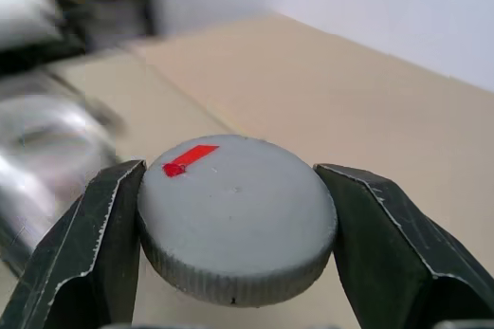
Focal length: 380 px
1. Can you estimate how wide the lid at 235,217 actually is in centimetres? Round it.
4 cm
